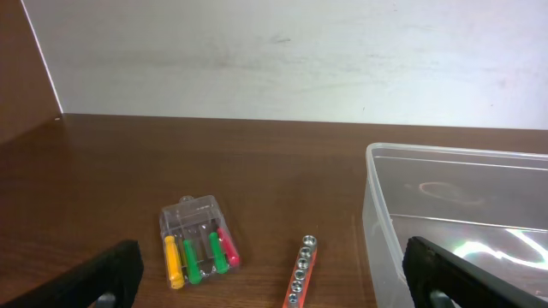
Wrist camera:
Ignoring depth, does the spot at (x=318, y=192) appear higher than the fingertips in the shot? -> Yes.
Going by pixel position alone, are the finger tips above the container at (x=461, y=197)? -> No.
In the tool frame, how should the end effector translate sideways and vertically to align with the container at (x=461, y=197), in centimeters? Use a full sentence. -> To center the container at (x=461, y=197) on the tool axis, the gripper moves 22.4 cm to the right and 11.8 cm down.
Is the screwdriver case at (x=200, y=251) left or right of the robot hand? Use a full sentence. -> To grasp the screwdriver case at (x=200, y=251), the jaws have to slide left.
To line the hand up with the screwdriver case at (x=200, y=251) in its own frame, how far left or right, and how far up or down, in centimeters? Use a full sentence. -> The in-plane displacement from the gripper axis to the screwdriver case at (x=200, y=251) amounts to 8.0 cm to the left and 15.5 cm down.
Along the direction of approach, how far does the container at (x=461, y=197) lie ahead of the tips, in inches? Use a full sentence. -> Counting only the direction the gripper points, the container at (x=461, y=197) is ahead of the jaw tips by 8.1 in.
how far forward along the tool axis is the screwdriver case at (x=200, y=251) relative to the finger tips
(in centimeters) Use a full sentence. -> Depth-wise, along the approach, the screwdriver case at (x=200, y=251) lies in front of the fingers by 15.4 cm.
